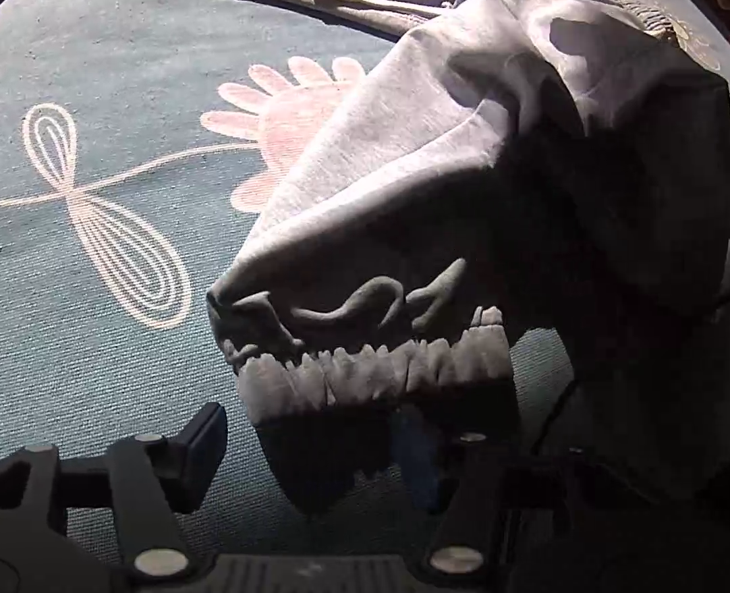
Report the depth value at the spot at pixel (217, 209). 8.4 inches
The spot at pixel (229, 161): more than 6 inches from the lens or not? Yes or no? yes
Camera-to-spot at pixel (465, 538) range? 2.7 inches
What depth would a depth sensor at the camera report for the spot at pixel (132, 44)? 9.2 inches
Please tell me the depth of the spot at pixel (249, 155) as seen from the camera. 9.0 inches
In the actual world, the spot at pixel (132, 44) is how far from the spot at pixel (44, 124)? 2.8 inches
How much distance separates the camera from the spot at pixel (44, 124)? 7.9 inches
